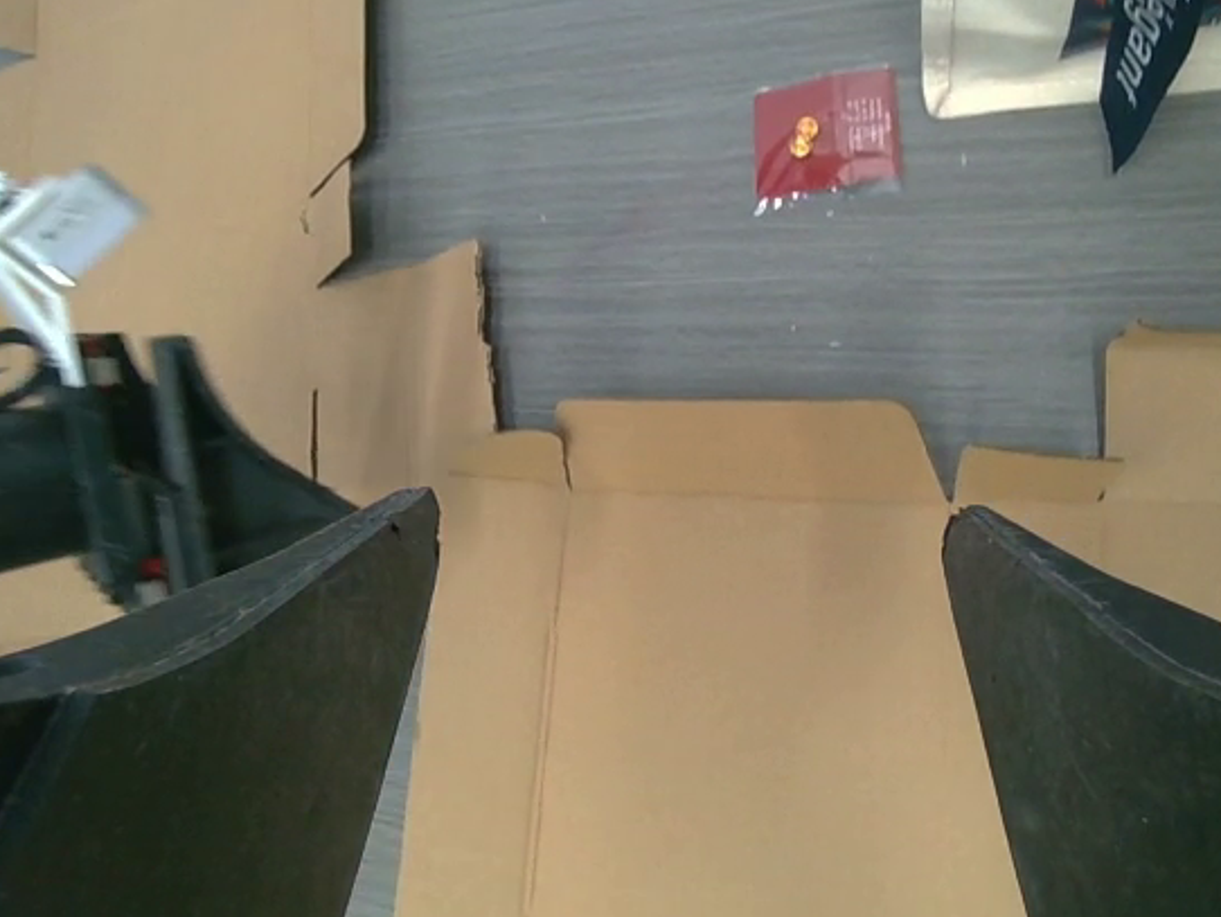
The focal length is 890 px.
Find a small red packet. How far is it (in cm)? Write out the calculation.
Position in the image: (827, 131)
Endpoints: (754, 152), (898, 122)
Span in pixels = sqrt((898 - 754)^2 + (152 - 122)^2) = 147 px
True span ≈ 7.0 cm
Depth = focal length * true span / span in pixels = 890 * 7.0 / 147 = 42.4 cm
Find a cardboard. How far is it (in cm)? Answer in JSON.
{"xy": [197, 66], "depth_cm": 57.6}
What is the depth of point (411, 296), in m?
0.482
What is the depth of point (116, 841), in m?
0.069
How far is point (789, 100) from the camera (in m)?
0.434
